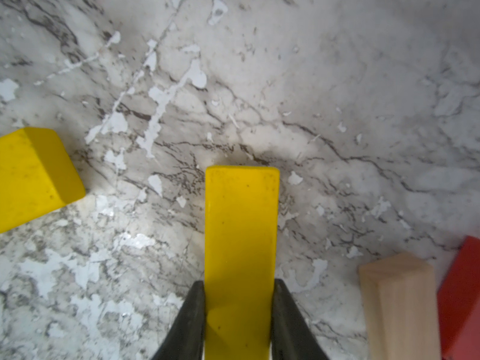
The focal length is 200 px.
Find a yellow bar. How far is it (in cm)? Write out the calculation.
Location: (242, 189)
Opposite edges: (205, 262), (274, 264)
Size in the image = √((274 − 205)² + (264 − 262)²) = 69 px
Real size ≈ 2.8 cm
Depth = focal length × real size / size in the image = 200 × 2.8 / 69 = 8.1 cm
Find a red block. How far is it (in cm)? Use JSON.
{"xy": [470, 288], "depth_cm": 10.4}
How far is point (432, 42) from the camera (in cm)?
9.3
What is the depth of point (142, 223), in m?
0.095
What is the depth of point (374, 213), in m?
0.105
